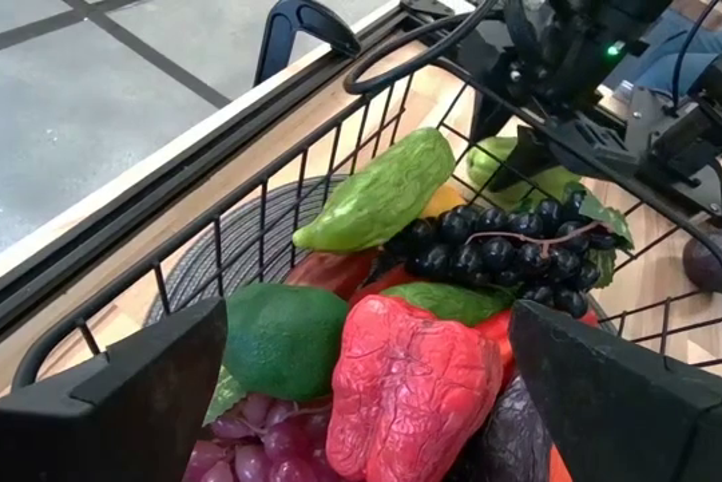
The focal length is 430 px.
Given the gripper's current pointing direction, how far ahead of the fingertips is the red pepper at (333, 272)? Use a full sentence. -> Moving straight along its axis, the tool tip reaches the level of the red pepper at (333, 272) after 13.2cm.
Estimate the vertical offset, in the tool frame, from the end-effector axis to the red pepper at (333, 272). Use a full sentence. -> The up/down offset of the red pepper at (333, 272) from the tool axis, in the gripper's frame, is 4.4cm down.
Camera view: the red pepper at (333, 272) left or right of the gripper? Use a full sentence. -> With the gripper as reference, the red pepper at (333, 272) sits to the left.
